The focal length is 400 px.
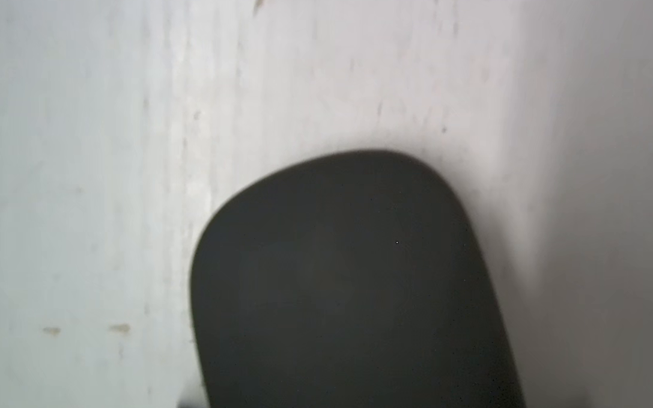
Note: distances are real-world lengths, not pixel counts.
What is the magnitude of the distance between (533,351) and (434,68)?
0.058 metres

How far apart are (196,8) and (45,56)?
30mm

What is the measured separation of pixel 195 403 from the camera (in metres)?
0.092

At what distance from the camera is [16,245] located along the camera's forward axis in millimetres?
91

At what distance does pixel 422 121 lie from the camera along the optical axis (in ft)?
0.245

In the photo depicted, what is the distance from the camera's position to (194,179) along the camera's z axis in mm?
83

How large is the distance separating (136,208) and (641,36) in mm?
100

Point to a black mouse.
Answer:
(357, 347)

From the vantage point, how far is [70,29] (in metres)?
0.081

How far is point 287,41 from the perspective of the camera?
76 mm

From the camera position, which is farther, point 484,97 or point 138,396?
point 138,396

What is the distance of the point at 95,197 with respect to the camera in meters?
0.087

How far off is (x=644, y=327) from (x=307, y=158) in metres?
0.076

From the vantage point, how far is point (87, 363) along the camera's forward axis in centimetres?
9.4

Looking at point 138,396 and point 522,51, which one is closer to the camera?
point 522,51

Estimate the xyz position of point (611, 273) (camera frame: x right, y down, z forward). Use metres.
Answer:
(0.057, 0.013, 0.074)

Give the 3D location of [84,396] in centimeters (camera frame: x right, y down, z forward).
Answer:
(-5.2, 3.9, 9.6)
